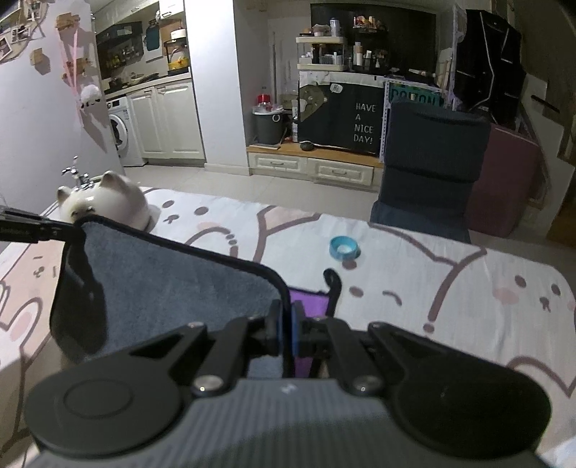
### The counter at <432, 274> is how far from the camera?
About 1.0 feet.

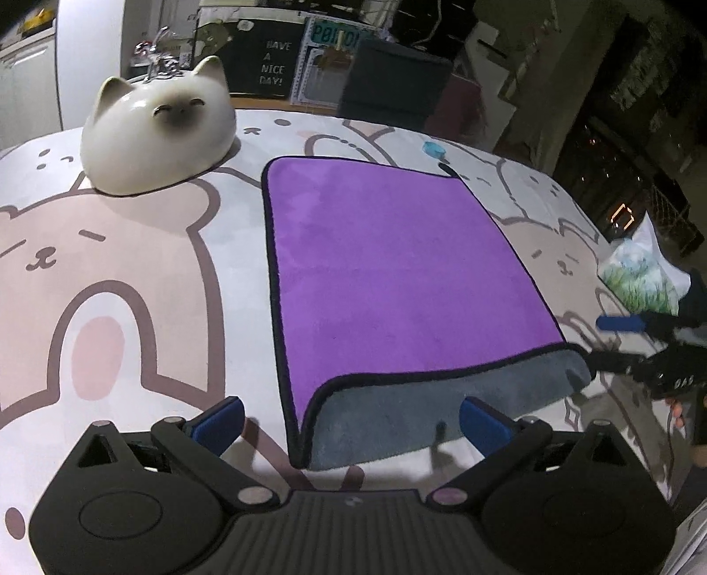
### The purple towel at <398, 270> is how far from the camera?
About 0.9 feet.

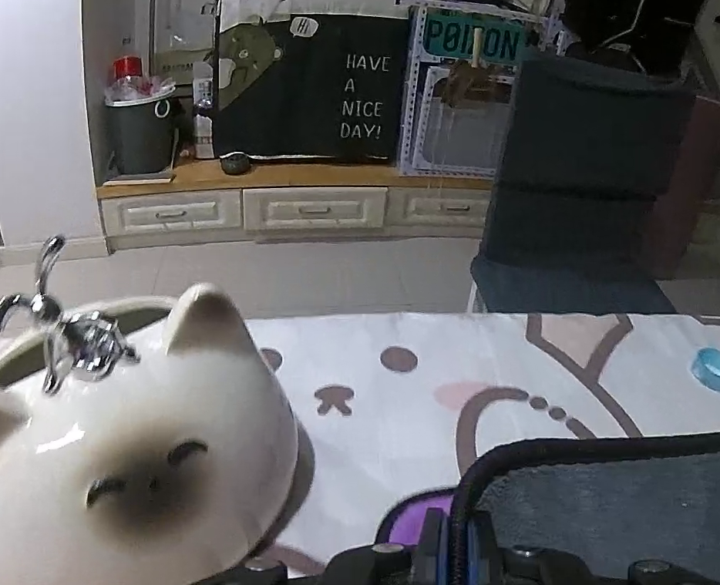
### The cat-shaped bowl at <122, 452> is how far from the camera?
About 0.6 feet.

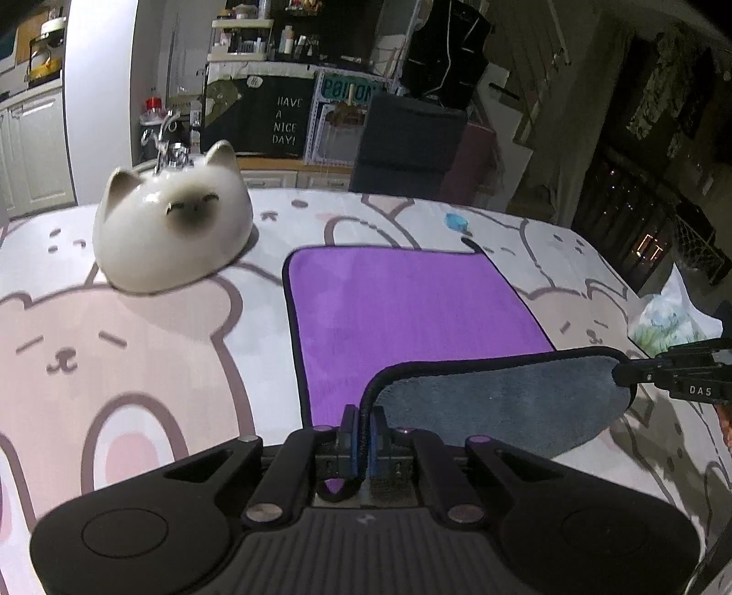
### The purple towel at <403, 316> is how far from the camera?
About 1.1 feet.

